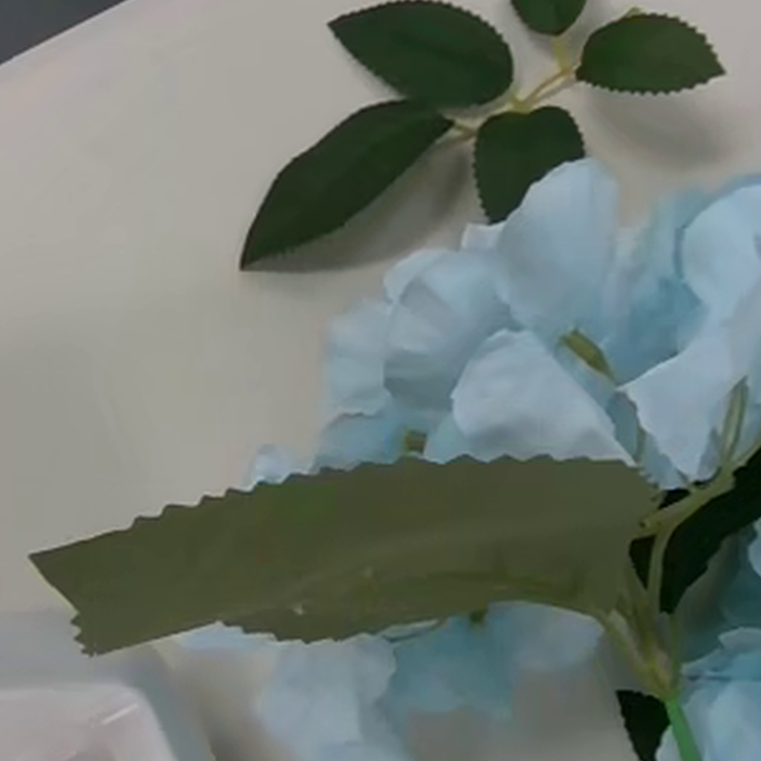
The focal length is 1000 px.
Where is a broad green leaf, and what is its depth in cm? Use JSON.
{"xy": [356, 163], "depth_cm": 30.2}
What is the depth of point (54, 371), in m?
0.287
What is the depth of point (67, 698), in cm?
21.4
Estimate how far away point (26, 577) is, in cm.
27.0
